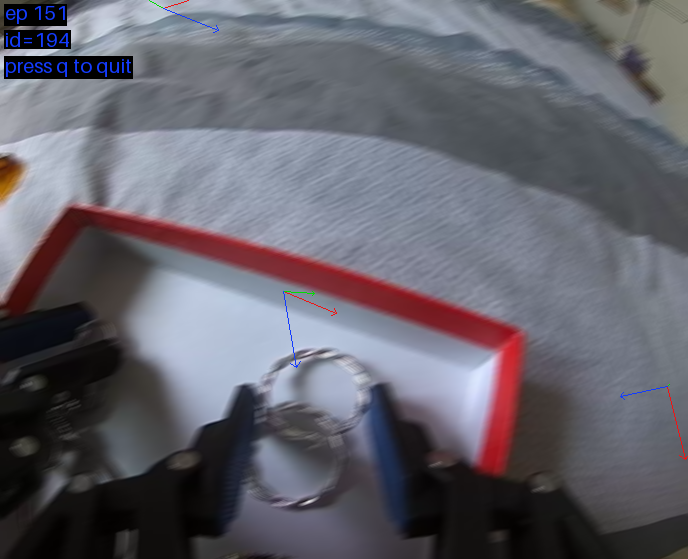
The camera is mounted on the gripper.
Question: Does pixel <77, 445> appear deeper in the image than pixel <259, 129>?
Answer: no

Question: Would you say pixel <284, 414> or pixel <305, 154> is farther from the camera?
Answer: pixel <305, 154>

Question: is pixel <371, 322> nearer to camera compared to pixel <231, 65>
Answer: yes

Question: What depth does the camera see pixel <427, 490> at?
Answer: around 70 millimetres

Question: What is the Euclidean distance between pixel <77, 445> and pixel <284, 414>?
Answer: around 92 millimetres

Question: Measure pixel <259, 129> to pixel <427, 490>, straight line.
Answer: around 193 millimetres

